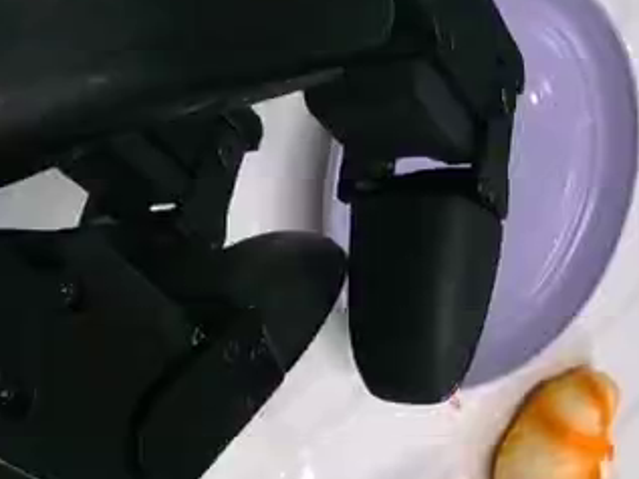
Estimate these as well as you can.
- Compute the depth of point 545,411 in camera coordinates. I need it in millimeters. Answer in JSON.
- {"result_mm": 439}
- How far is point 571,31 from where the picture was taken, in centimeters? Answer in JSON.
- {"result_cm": 37.3}
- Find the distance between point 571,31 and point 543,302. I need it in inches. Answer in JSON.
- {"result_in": 5.6}
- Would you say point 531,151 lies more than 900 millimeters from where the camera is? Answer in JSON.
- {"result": false}
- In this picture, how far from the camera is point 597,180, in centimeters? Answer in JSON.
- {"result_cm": 41.2}
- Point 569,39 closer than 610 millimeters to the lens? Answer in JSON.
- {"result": true}
